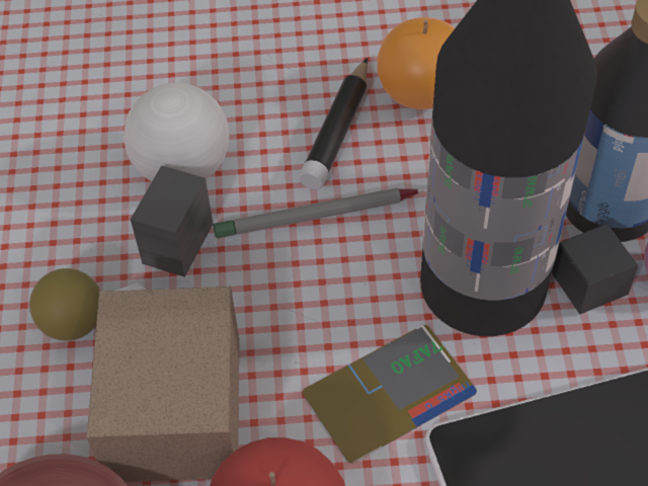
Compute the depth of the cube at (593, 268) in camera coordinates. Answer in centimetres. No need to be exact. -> The depth of the cube at (593, 268) is 69 cm.
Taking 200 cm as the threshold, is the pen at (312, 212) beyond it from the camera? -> No.
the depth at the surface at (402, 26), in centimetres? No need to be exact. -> The camera sees the surface at (402, 26) at a depth of 78 cm.
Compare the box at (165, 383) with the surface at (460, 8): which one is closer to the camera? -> Looking at the box at (165, 383) and the surface at (460, 8), the camera sits closer to the box at (165, 383).
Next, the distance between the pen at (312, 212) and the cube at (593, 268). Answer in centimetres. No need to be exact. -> From the pen at (312, 212) to the cube at (593, 268) it is 18 cm.
